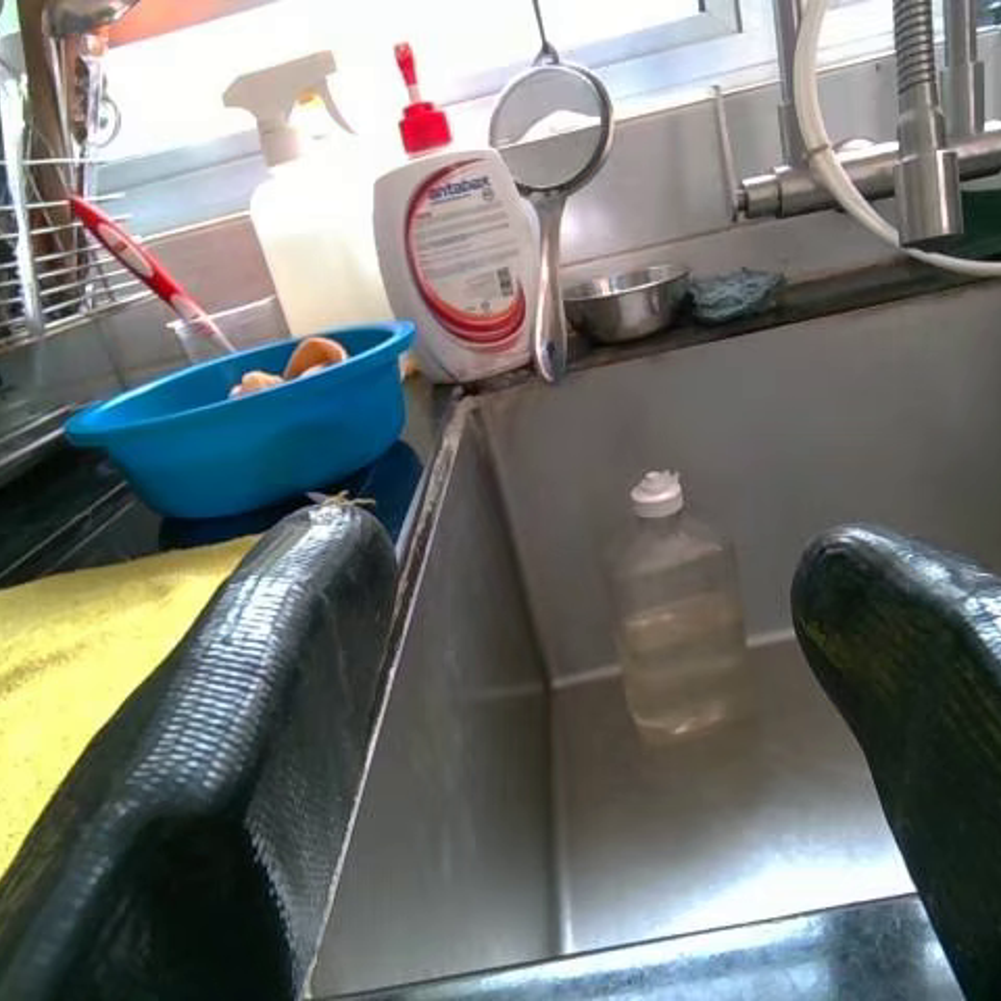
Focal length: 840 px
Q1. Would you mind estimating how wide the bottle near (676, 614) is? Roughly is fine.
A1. Edge to edge, the bottle near (676, 614) spans 8 cm.

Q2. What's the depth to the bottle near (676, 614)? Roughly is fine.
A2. In this image, the depth of the bottle near (676, 614) is roughly 50 cm.

